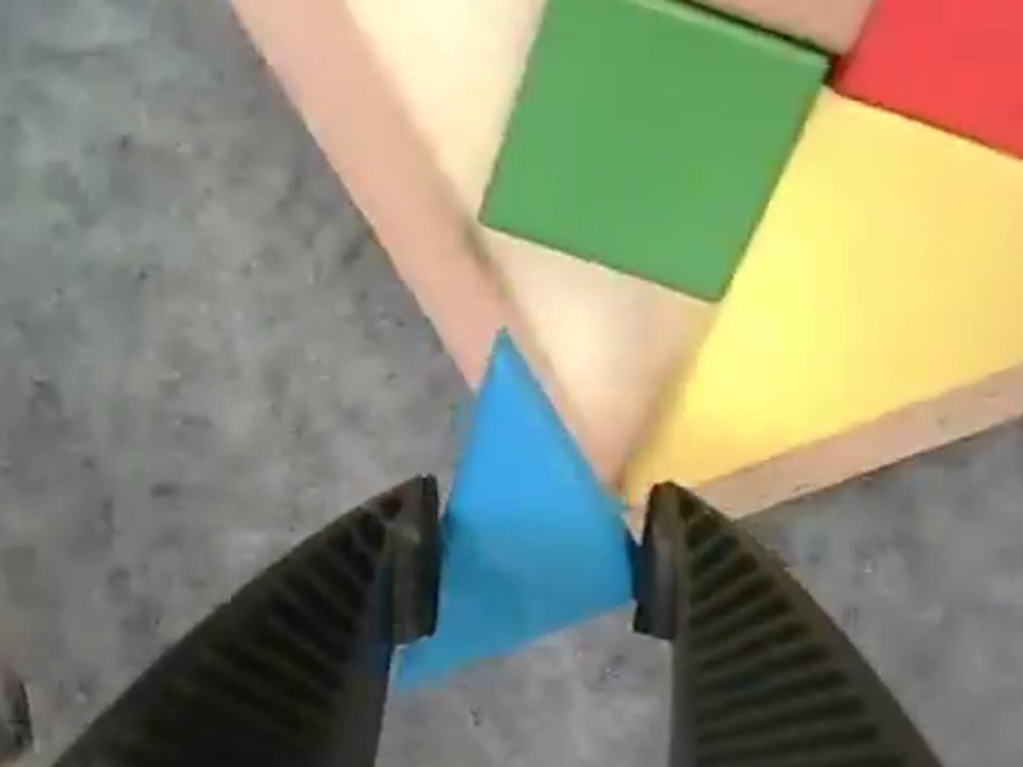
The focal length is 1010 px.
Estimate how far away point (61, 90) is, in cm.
13.8
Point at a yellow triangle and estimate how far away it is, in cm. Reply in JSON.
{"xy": [923, 285], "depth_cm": 13.9}
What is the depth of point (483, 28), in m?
0.13
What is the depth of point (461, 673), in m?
0.18
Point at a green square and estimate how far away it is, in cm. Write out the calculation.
Pixel: (653, 128)
Edge pixels: (607, 264), (699, 4)
Apparent size = √((699 - 607)² + (264 - 4)²) = 276 px
Real size ≈ 3.5 cm
Depth = focal length × real size / apparent size = 1010 × 3.5 / 276 = 12.8 cm
